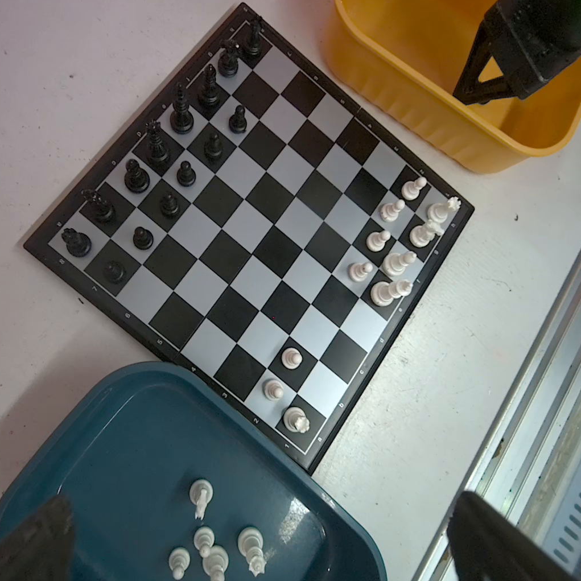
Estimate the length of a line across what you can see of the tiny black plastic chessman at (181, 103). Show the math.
Physical size ~ 4.1 cm
Edge pixels: (181, 83), (181, 134)
Size in the image = 134 - 83 = 51 px
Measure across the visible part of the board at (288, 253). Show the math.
Physical size ~ 28.4 cm
Edge pixels: (131, 122), (393, 340)
Size in the image = sqrt((393 - 131)**2 + (340 - 122)**2) = 341 px
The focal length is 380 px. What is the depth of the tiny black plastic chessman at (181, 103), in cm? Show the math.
Distance = focal length * physical size / size in the image = 380 * 4.1 / 51 = 30.5 cm
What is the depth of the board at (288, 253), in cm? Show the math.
Distance = focal length * physical size / size in the image = 380 * 28.4 / 341 = 31.6 cm
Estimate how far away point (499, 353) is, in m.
0.371
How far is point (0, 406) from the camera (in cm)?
29.3
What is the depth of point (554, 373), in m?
0.376
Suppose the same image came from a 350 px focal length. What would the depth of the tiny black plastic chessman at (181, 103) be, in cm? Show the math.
Distance = focal length * physical size / size in the image = 350 * 4.1 / 51 = 28.1 cm
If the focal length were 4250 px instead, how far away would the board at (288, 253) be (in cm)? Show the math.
Distance = focal length * physical size / size in the image = 4250 * 28.4 / 341 = 354.0 cm
